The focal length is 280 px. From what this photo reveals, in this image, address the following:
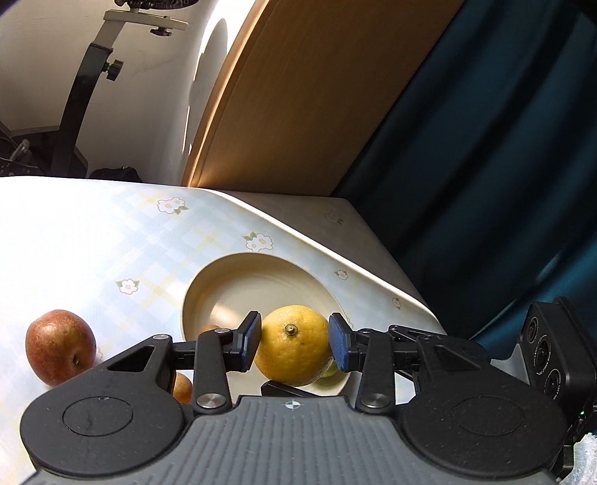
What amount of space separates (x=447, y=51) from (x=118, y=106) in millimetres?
931

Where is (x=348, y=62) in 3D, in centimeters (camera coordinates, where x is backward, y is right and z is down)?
(-36.2, 8.3, -30.6)

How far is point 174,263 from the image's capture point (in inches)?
10.68

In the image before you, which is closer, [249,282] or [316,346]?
[316,346]

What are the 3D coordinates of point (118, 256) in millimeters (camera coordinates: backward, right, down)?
(-241, -181, 3)

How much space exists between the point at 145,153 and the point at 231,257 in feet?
2.695

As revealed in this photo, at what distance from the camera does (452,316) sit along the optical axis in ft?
1.649

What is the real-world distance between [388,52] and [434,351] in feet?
1.606

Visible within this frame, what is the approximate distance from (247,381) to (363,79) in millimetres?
472

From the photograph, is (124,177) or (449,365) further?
(124,177)

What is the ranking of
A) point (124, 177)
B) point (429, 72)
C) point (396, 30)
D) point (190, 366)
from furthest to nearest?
point (124, 177) → point (429, 72) → point (396, 30) → point (190, 366)

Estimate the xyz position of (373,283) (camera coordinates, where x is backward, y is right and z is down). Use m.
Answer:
(-0.406, 0.116, 0.045)

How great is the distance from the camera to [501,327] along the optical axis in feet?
1.330

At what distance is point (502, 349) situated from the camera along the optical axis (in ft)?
1.285

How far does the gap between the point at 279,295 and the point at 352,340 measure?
20.1 centimetres

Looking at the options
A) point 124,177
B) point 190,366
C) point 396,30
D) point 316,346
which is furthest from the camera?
point 124,177

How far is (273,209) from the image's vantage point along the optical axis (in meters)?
0.433

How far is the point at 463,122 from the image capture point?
1.407ft

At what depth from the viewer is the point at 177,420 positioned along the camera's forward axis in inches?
2.02

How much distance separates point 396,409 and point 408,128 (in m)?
0.566

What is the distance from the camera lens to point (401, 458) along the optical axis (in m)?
0.042

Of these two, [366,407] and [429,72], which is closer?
[366,407]

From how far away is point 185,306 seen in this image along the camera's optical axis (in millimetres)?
215
